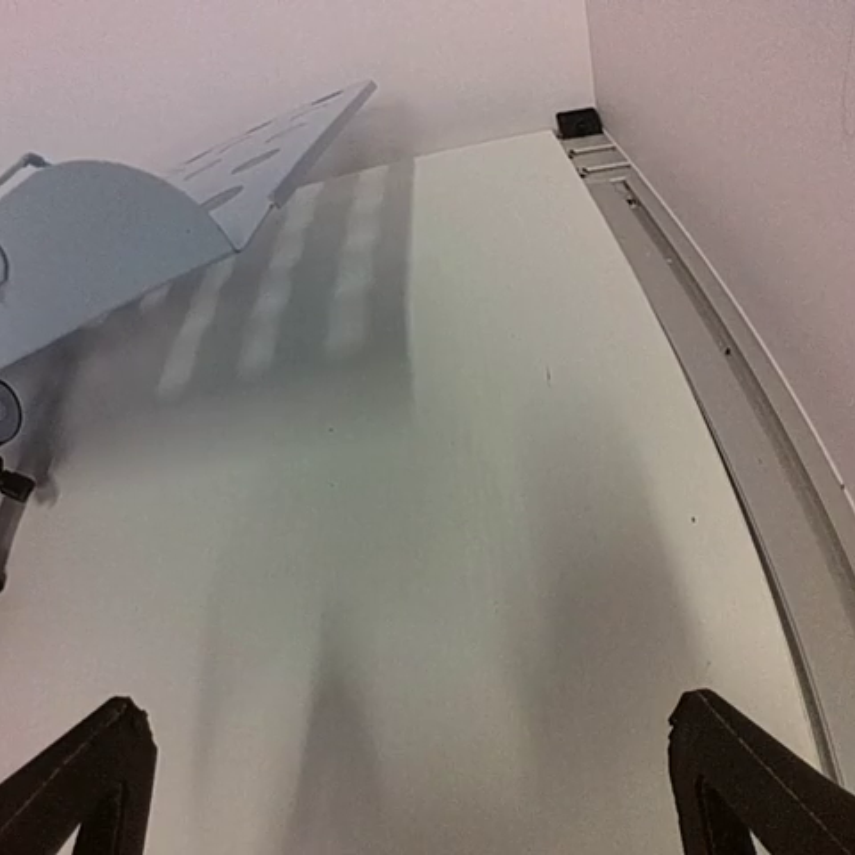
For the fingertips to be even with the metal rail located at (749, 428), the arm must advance 12 cm.
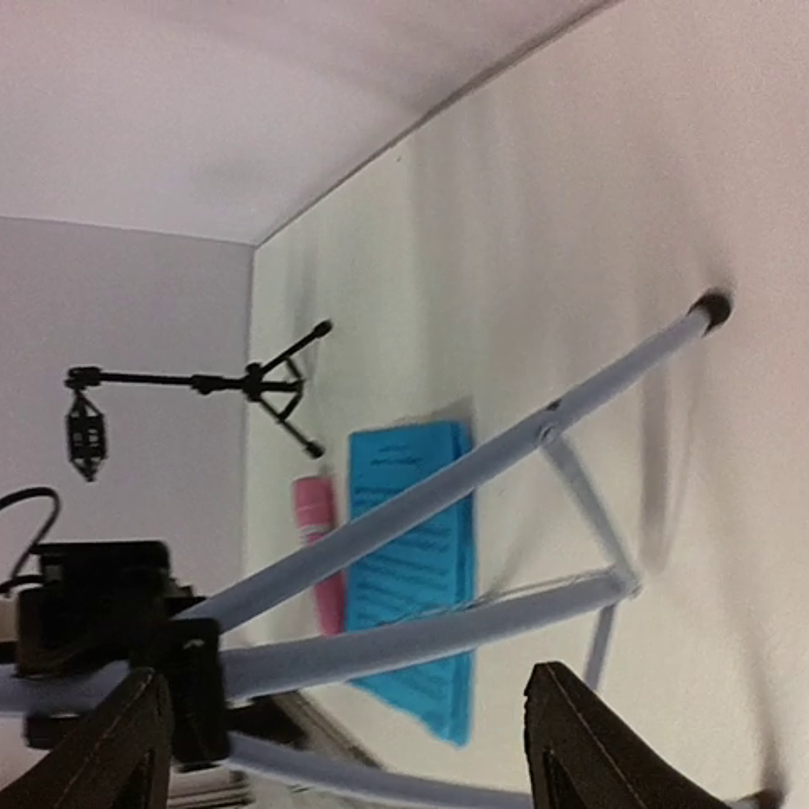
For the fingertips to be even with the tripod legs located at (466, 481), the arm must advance 12 cm.
